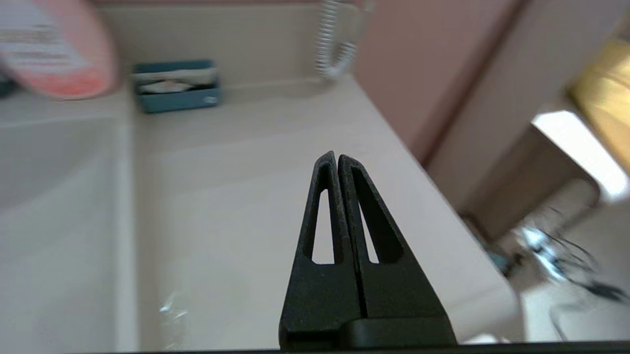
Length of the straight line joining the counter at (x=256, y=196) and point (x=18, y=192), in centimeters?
About 29.2 centimeters.

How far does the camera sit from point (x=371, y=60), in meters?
About 0.632 meters.

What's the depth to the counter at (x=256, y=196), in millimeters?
About 413 millimeters.

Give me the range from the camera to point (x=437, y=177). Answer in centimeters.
About 94.0 centimeters.

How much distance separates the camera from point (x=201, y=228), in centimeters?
About 37.4 centimeters.

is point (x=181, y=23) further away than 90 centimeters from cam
No.

